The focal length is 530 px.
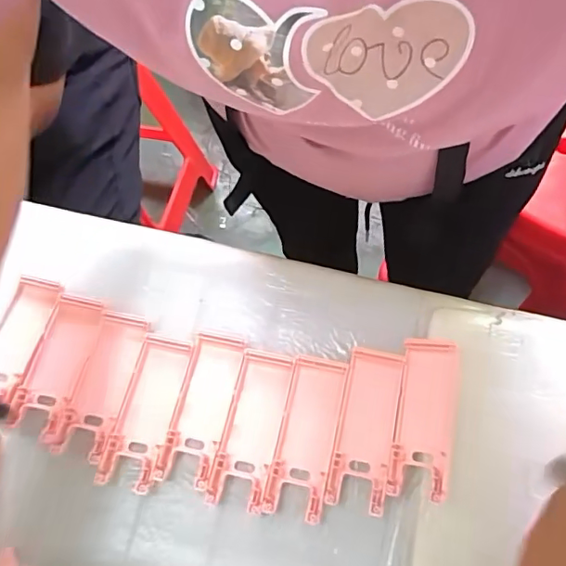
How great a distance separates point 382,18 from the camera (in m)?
0.227

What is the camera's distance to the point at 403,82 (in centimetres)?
25.1

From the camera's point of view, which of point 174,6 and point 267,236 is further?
point 267,236

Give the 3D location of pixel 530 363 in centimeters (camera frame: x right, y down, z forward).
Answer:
(17.5, 5.6, 36.4)

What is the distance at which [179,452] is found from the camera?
38.5 cm

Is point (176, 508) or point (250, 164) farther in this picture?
point (250, 164)

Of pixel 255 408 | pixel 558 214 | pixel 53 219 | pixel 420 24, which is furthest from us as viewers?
pixel 558 214

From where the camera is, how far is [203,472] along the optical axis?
374 mm

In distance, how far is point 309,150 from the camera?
39.1 cm

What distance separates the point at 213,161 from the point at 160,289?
3.329 ft

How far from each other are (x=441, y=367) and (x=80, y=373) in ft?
0.871

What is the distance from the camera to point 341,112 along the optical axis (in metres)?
0.279

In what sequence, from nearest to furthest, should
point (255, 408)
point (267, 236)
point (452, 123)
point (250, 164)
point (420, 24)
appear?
point (420, 24), point (452, 123), point (255, 408), point (250, 164), point (267, 236)

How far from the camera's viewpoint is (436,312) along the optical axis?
1.319 feet

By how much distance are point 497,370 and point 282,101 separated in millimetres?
238

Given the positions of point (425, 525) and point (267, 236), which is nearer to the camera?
point (425, 525)

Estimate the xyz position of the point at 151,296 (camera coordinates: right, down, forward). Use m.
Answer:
(-0.104, 0.009, 0.433)

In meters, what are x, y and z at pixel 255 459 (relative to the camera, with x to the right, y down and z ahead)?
(-0.017, 0.121, 0.375)

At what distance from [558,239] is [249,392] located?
483mm

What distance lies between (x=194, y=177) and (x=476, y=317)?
3.146 ft

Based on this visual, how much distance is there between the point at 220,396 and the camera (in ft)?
1.295

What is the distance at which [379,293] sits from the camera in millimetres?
408

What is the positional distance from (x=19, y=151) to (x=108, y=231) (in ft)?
0.373
